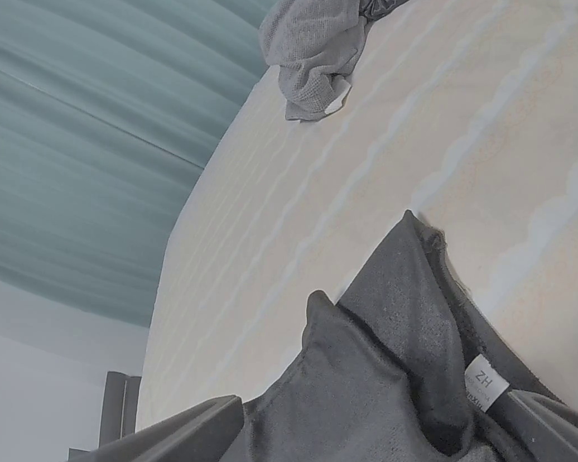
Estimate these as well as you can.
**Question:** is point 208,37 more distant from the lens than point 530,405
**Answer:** Yep.

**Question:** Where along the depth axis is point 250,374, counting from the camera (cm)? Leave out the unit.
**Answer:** 26.8

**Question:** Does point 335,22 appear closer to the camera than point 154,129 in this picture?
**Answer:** Yep.

